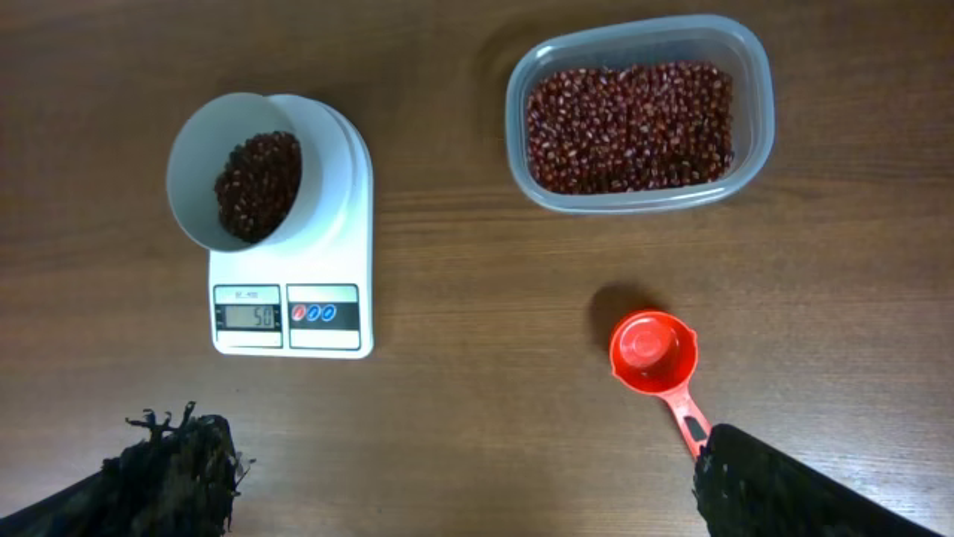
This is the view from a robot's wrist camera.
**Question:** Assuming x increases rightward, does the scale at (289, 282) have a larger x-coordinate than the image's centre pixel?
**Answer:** no

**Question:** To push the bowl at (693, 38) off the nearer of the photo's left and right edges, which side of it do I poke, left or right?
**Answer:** left

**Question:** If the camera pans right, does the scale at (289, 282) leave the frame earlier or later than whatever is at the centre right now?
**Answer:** earlier

